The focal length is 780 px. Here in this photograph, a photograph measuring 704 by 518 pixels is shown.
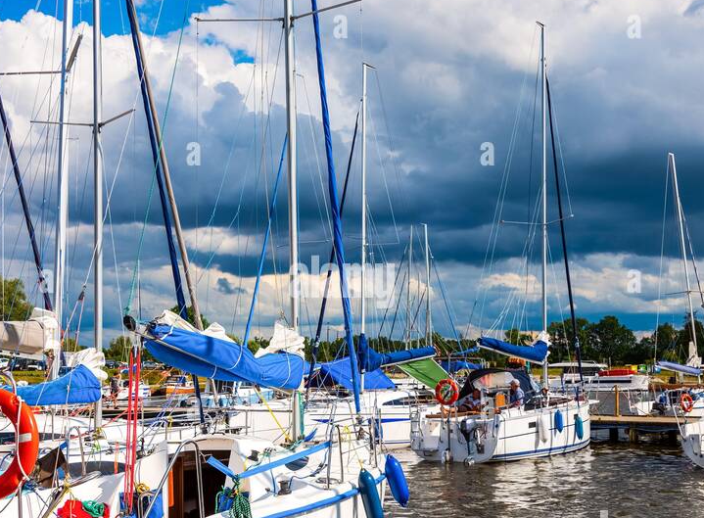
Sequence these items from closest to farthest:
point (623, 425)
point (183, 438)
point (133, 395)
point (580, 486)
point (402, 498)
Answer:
1. point (133, 395)
2. point (402, 498)
3. point (183, 438)
4. point (580, 486)
5. point (623, 425)

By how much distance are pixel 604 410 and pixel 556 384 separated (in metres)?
8.96

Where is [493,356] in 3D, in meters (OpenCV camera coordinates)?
(9.30, 6.47, 51.16)

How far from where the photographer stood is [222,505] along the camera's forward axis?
818cm

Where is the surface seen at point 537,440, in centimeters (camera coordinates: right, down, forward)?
(643, 631, 2687)

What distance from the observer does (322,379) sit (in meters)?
29.6

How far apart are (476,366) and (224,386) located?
21120 mm

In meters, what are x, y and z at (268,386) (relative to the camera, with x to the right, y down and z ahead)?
(-1.29, 1.97, 11.96)

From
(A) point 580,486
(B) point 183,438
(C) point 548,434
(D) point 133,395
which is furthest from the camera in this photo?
(C) point 548,434

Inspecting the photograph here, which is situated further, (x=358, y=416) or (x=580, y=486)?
(x=580, y=486)

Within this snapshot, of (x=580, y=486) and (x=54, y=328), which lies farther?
(x=580, y=486)

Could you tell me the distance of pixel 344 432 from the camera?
12.3 metres

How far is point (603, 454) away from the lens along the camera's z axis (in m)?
28.8

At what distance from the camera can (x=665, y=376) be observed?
6418 cm

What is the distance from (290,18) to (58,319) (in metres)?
8.04

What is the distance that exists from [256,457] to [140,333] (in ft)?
7.90

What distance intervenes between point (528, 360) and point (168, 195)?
65.2 ft

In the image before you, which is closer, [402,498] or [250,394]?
[402,498]

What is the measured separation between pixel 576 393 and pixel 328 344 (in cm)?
1183

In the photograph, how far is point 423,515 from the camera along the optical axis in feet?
55.4

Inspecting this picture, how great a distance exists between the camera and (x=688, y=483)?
21712 millimetres

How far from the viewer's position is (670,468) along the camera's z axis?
81.2 ft

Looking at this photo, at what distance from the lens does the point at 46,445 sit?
1233 centimetres
